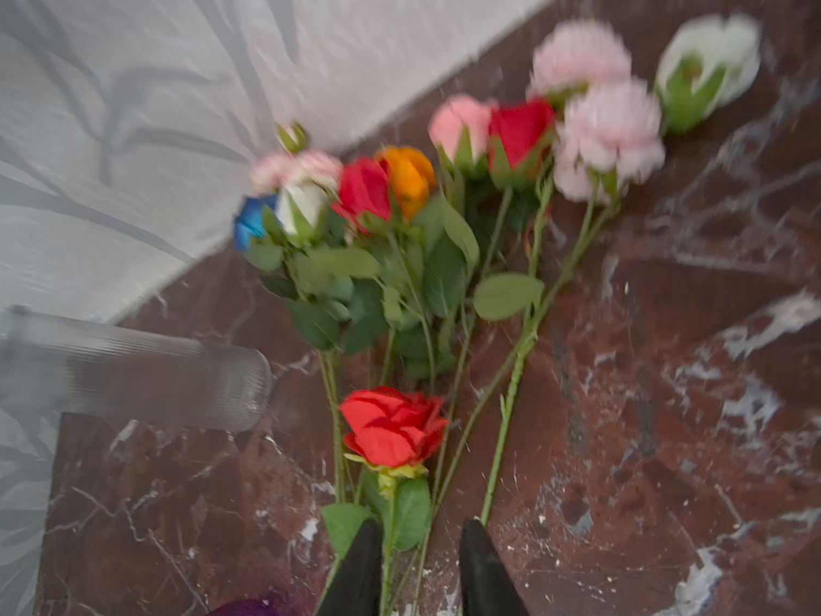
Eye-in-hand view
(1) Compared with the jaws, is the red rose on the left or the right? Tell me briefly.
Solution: Left, judging by the image.
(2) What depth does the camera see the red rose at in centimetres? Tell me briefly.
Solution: That's 24.8 centimeters.
